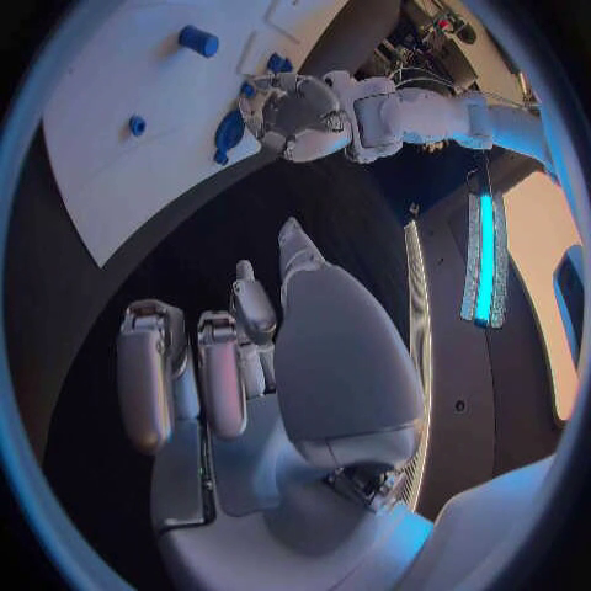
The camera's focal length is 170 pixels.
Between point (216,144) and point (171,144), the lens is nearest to point (171,144).
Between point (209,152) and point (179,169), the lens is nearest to point (179,169).
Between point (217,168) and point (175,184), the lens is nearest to point (175,184).
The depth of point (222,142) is 210 millimeters.
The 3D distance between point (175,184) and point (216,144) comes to 82 millimeters.
